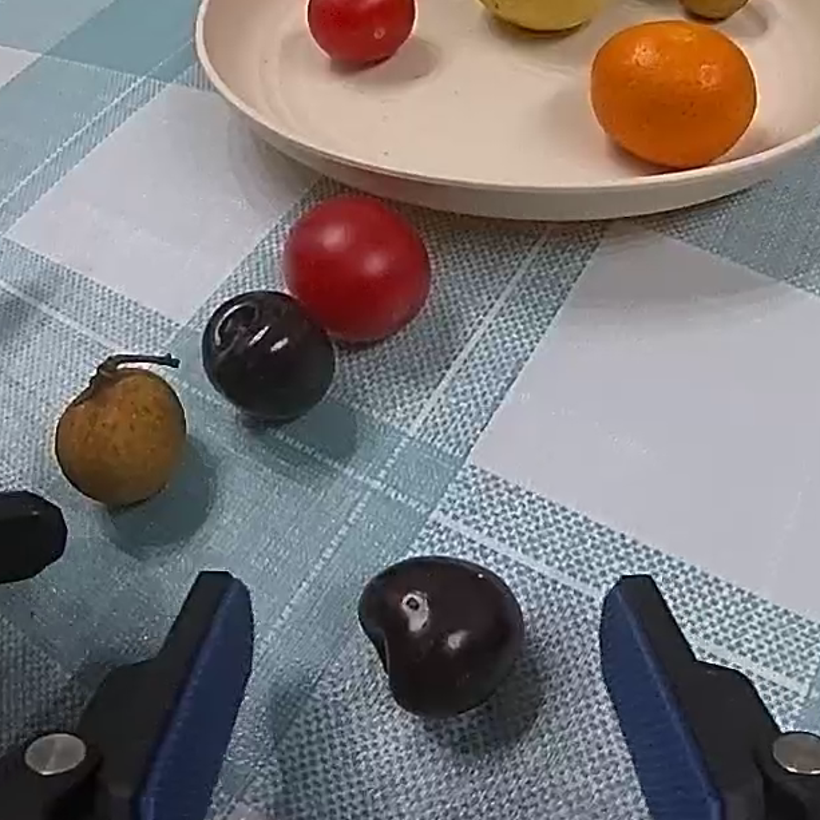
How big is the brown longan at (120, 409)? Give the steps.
Actual size ≈ 3.0 cm
Opposite edges: (120, 355), (120, 510)
Size in pixels = 510 - 355 = 155 px
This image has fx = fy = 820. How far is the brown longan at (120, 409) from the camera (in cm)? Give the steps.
Depth = focal length × actual size / size in pixels = 820 × 3.0 / 155 = 15.9 cm
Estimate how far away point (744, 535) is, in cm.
15.0
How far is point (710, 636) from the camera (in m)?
0.139
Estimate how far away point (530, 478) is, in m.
0.161
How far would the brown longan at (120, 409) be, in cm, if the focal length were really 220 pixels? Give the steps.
Depth = focal length × actual size / size in pixels = 220 × 3.0 / 155 = 4.3 cm
